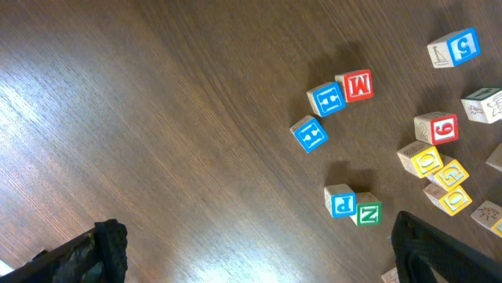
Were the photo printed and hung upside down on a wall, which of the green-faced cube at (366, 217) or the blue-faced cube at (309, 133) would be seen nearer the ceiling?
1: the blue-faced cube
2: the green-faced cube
2
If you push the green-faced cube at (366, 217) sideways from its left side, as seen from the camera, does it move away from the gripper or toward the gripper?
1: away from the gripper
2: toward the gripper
1
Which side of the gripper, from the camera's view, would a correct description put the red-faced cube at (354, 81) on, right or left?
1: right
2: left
1
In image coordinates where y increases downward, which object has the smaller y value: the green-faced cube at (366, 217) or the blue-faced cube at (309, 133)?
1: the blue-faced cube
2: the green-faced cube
1
